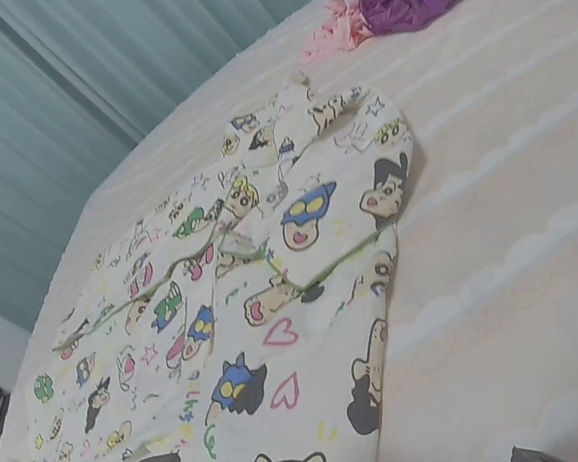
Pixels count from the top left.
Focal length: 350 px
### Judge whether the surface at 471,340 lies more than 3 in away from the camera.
yes

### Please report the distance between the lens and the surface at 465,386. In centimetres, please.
13.5 cm

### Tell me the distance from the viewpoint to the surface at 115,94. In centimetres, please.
153.7 cm

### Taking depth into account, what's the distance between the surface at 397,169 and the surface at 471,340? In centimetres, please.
13.1 cm

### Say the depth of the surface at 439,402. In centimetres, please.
13.7 cm

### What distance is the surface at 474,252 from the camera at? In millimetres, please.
176 mm

